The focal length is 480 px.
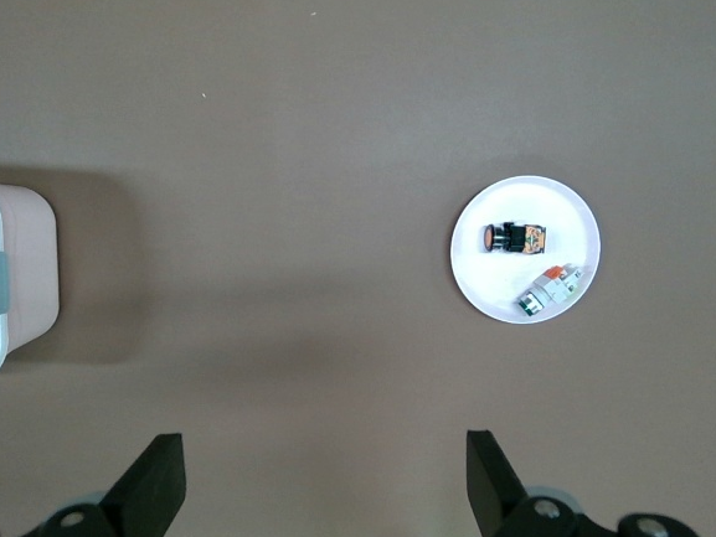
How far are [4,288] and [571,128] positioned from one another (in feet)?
2.165

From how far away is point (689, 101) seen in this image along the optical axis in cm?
58.3

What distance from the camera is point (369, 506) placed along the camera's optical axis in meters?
0.667

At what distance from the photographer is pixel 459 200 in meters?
0.606

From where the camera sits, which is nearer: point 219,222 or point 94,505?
point 94,505

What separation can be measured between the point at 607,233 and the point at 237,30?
0.527 meters

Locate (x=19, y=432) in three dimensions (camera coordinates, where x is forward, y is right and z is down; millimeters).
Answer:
(662, -472, 228)

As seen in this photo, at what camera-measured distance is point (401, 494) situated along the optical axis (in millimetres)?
663

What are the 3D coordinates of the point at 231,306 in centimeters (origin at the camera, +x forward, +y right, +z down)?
(63.0, -16.6, 5.1)

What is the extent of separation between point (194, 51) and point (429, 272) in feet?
1.320

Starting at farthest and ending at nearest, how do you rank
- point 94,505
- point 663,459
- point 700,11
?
point 663,459 → point 700,11 → point 94,505

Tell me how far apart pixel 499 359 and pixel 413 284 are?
0.152 m

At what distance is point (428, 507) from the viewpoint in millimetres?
666

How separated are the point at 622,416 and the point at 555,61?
1.539ft

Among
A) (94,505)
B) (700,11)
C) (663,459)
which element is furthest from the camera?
(663,459)

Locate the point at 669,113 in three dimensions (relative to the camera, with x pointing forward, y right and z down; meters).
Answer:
(0.585, 0.383, -0.191)

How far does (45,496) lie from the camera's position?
0.674 meters

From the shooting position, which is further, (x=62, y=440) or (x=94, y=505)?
(x=62, y=440)

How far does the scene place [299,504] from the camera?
2.194 feet

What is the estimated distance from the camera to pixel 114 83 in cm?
59.3

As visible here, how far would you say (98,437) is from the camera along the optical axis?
2.167ft

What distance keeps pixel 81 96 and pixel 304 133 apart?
28.5 cm
